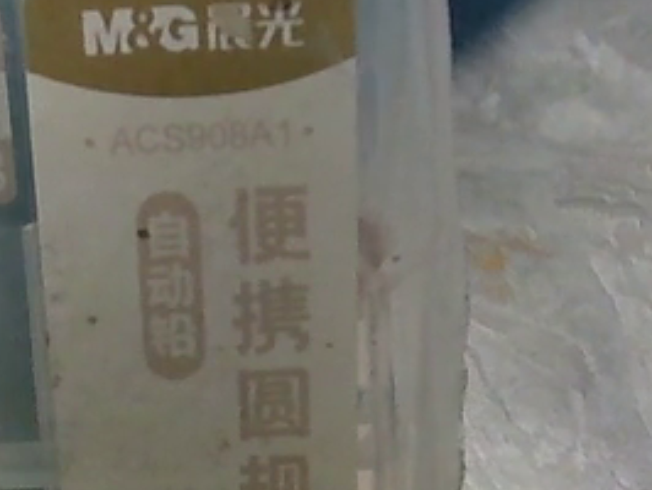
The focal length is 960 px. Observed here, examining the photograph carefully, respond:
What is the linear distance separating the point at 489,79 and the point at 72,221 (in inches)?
5.98

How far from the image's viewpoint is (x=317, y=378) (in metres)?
0.074

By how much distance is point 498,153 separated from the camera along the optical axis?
0.211 metres

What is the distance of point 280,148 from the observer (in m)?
0.073

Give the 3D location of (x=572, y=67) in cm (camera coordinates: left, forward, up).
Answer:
(-4.9, 20.7, 3.6)

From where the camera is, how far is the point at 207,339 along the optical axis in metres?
0.072

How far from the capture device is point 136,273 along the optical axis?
0.071 metres

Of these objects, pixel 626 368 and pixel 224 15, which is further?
pixel 626 368

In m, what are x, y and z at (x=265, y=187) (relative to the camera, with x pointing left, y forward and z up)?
(0.005, 0.072, 0.004)

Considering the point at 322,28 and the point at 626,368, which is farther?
the point at 626,368

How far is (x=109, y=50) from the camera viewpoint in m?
0.070

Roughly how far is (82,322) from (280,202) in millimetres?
18

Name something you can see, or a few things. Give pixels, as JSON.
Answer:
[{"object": "clear plastic case", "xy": [182, 211]}]

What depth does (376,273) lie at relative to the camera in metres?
0.076

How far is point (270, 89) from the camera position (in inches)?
2.84

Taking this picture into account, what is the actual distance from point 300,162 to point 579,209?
0.484 ft

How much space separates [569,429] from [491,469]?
0.062 ft
